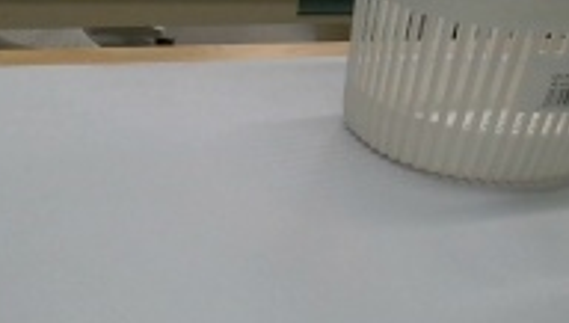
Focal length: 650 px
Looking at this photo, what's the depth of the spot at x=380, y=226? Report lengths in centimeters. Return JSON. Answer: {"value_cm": 29.7}
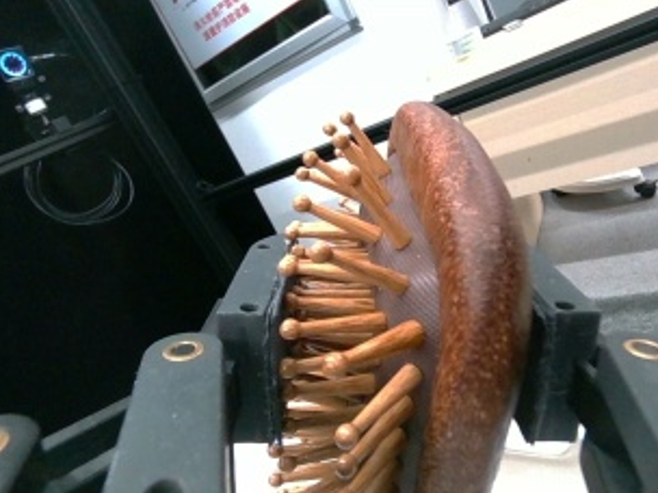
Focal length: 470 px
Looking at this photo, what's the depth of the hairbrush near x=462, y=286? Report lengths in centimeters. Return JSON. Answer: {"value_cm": 7.0}
